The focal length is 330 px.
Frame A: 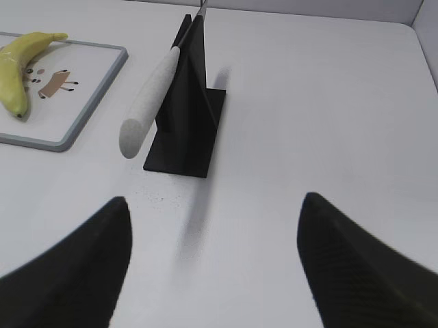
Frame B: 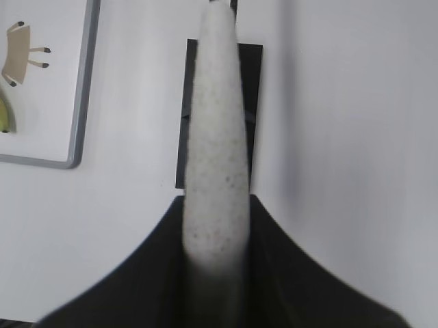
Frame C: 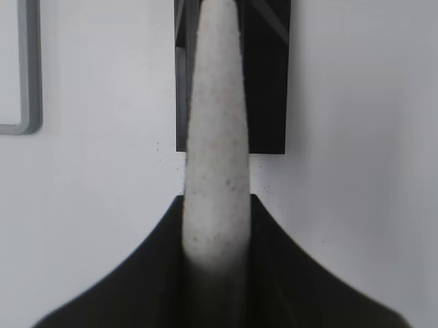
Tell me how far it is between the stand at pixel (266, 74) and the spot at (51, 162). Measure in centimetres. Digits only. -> 17.5
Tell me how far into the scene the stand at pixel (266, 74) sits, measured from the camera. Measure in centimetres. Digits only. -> 23.1
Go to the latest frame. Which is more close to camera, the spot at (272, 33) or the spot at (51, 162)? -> spot at (272, 33)
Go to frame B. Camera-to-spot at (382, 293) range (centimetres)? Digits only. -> 36.2
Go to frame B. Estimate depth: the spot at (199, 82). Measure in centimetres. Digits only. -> 9.5
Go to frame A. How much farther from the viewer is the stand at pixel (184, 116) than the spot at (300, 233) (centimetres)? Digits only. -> 25.5
